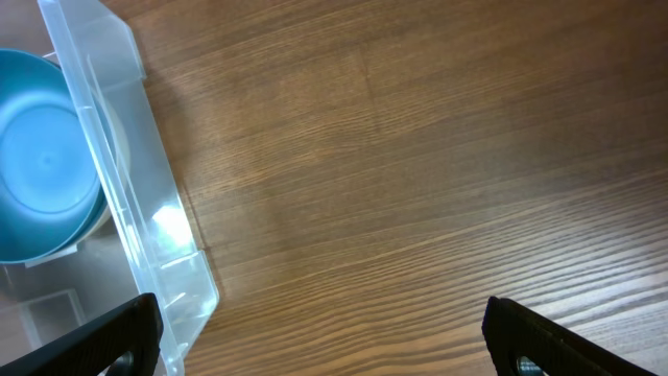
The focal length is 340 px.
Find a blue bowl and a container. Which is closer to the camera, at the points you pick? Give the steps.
Blue bowl: at (52, 194), depth ≈ 36.9 cm
Container: at (138, 257), depth ≈ 27.5 cm
Comparison: 27.5 < 36.9
Answer: container
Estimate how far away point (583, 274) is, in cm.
36.3
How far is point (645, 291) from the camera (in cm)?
36.0
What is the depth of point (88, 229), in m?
0.341
